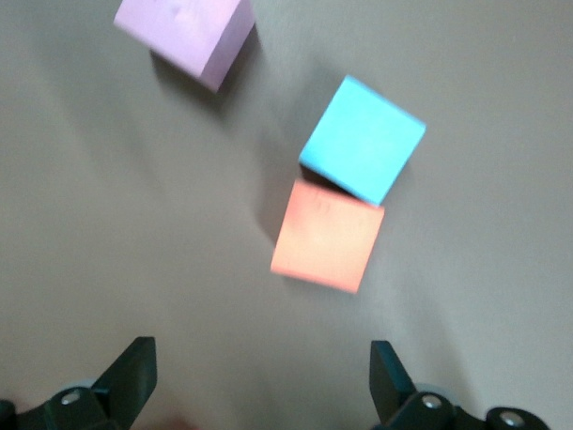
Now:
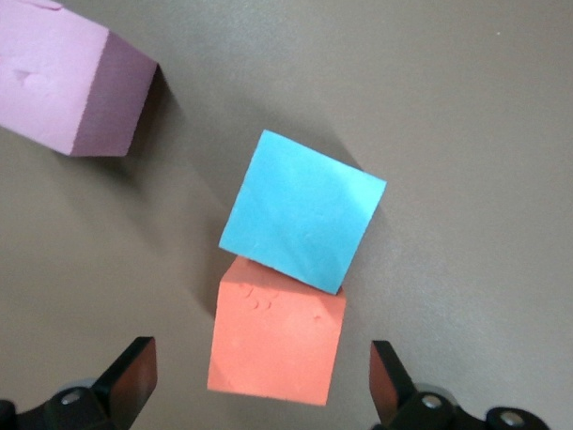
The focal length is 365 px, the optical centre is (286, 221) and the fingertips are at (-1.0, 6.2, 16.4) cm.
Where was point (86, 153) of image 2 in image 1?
[205, 80]
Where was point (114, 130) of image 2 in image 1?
[220, 68]
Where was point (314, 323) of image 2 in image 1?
[358, 227]
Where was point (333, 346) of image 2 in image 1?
[370, 247]
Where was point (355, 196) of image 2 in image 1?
[403, 135]
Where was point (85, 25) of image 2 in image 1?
out of view
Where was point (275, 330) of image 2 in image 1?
[329, 228]
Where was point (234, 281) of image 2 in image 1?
[305, 186]
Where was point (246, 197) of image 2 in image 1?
[326, 123]
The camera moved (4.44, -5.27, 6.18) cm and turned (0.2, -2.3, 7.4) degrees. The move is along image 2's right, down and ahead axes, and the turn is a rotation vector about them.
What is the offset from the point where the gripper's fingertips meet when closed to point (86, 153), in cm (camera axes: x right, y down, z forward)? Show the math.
In image 1: (205, 80)
Lens distortion: small
Without the rotation = (205, 80) rotated by (-0.2, 2.3, -7.4) degrees = (203, 93)
Shift in x = 203 − 86 = 117 px
Pixels from centre = 203 − 286 = -83 px
Depth = (focal length × move right − pixels from centre × move ahead) ÷ shift = (365 × 4.44 − (-83) × 6.18) ÷ 117 = (1620.6 − (-512.94)) ÷ 117 = 2133.54 ÷ 117 = 18.2 cm
Right of the camera = (x − centre x) × depth ÷ focal length = (86 − 286) × 18.2 ÷ 365 = -10.0 cm
Down from the camera = (y − centre y) × depth ÷ focal length = (153 − 221) × 18.2 ÷ 365 = -3.4 cm
From the fingertips = (right, down, depth) − fingertips = (-10.0, -3.4, 18.2) − (-1.0, 6.2, 16.4) = (-9.0, -9.6, 1.8) cm
Between the fingers? no
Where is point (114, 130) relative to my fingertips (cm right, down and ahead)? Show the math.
In image 1: (220, 68)
Lens distortion: small
Without the rotation = (220, 68) rotated by (-0.2, 2.3, -7.4) degrees = (216, 79)
Shift in x = 216 − 114 = 102 px
Pixels from centre = 216 − 286 = -70 px
Depth = (focal length × move right − pixels from centre × move ahead) ÷ shift = (365 × 4.44 − (-70) × 6.18) ÷ 102 = (1620.6 − (-432.6)) ÷ 102 = 2053.2 ÷ 102 = 20.1 cm
Right of the camera ≈ -9.6 cm
Down from the camera ≈ -5.1 cm
From the fingertips = (right, down, depth) − fingertips = (-9.6, -5.1, 20.1) − (-1.0, 6.2, 16.4) = (-8.6, -11.3, 3.7) cm
Between the fingers? no
